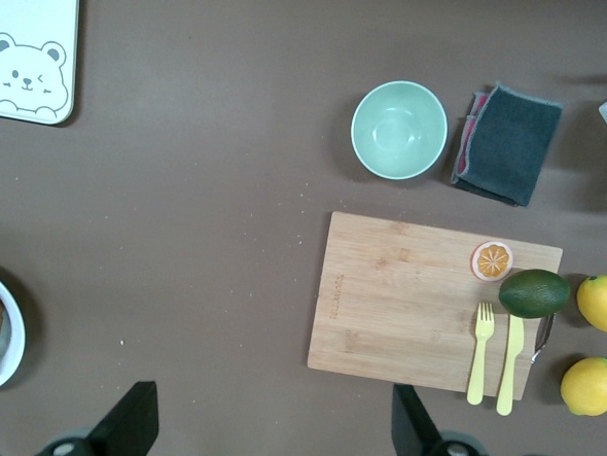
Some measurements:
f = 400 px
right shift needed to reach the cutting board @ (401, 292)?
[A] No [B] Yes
[B]
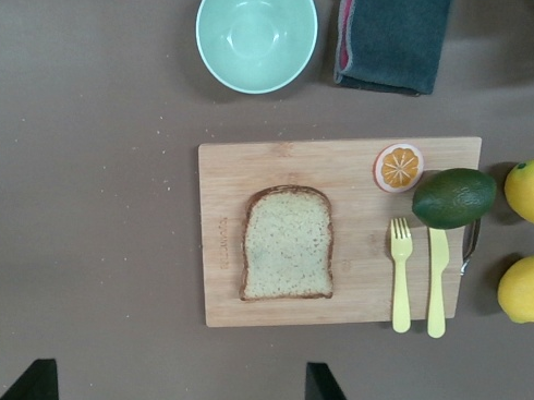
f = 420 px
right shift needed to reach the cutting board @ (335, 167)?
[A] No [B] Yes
[B]
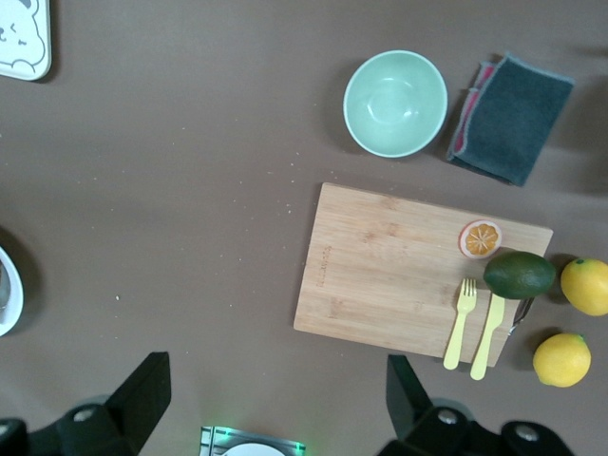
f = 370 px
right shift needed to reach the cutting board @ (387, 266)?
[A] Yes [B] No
[A]
